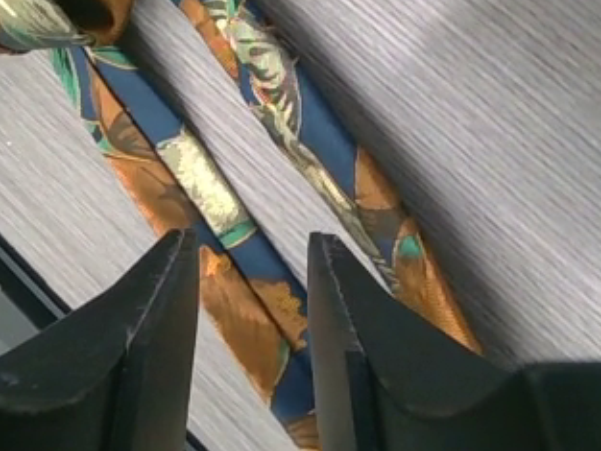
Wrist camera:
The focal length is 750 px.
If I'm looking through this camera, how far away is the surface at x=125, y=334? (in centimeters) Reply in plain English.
Relative to the camera, the surface at x=125, y=334 sits at a depth of 9.0 cm.
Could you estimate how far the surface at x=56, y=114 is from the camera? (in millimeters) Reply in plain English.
The surface at x=56, y=114 lies at roughly 287 mm from the camera.
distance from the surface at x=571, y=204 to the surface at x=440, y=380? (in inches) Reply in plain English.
The surface at x=571, y=204 and the surface at x=440, y=380 sit about 5.1 in from each other.
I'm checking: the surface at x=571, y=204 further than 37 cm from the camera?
No.
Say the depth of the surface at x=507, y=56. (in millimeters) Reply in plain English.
The surface at x=507, y=56 has a depth from the camera of 183 mm.
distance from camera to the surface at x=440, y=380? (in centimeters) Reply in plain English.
Relative to the camera, the surface at x=440, y=380 sits at a depth of 7.9 cm.
